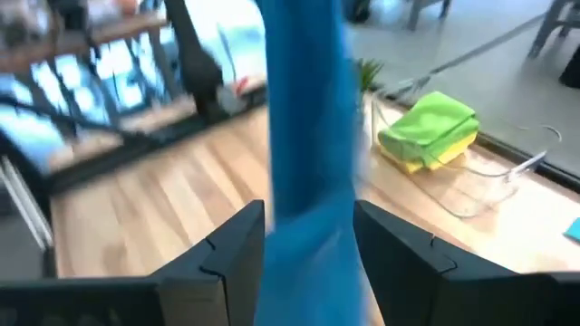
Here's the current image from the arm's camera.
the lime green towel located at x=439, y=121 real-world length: 153 mm
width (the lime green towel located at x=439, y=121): 100 mm
